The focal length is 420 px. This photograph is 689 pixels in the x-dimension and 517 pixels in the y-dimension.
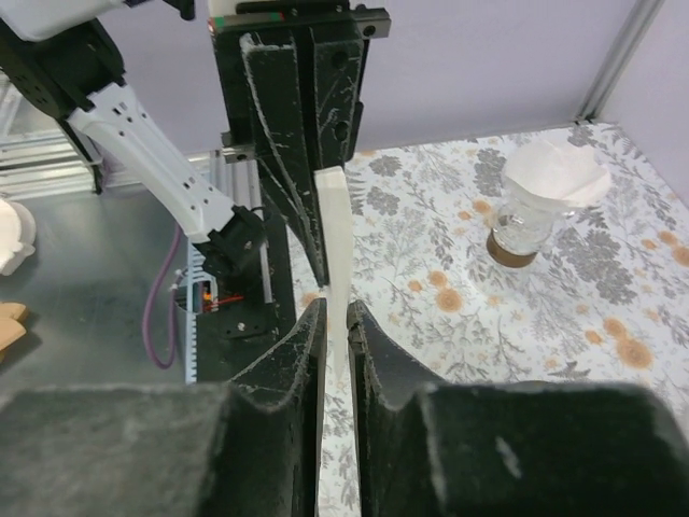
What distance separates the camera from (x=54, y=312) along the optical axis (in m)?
0.637

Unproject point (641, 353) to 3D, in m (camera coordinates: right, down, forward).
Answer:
(0.422, 0.133, 0.591)

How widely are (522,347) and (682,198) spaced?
0.449 m

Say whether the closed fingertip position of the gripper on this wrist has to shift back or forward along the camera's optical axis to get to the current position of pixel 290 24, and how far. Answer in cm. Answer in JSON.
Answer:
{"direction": "forward", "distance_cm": 2.3}

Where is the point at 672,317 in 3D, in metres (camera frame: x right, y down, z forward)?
(0.490, 0.085, 0.621)

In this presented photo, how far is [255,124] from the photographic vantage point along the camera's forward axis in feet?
0.682

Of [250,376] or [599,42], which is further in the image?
[599,42]

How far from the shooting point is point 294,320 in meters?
0.630

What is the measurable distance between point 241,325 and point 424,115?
55.9cm

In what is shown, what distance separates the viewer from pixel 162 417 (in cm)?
3.2

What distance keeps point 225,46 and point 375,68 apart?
64.2 centimetres

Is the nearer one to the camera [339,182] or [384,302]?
[339,182]

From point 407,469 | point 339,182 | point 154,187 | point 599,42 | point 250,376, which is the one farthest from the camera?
point 599,42

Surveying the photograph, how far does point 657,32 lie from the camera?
29.13 inches

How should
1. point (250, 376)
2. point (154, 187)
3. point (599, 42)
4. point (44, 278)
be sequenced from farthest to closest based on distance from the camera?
1. point (599, 42)
2. point (44, 278)
3. point (154, 187)
4. point (250, 376)

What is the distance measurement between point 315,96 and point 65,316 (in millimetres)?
625

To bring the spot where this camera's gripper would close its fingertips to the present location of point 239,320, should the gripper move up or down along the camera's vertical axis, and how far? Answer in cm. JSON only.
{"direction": "down", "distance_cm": 7.1}

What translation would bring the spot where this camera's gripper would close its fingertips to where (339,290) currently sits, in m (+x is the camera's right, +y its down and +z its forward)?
(0.000, -0.001, 0.080)

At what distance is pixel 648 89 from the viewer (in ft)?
2.561

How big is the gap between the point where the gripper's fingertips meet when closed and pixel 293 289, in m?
0.516

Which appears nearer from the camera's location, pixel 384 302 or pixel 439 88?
pixel 384 302

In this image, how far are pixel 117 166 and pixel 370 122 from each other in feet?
1.645

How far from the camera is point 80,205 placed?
76.0 cm

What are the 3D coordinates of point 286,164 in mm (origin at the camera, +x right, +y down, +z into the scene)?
(-27, -46, 201)

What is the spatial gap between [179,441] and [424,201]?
75.0 centimetres

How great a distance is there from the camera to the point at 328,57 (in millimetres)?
175

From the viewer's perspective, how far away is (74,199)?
0.767 meters
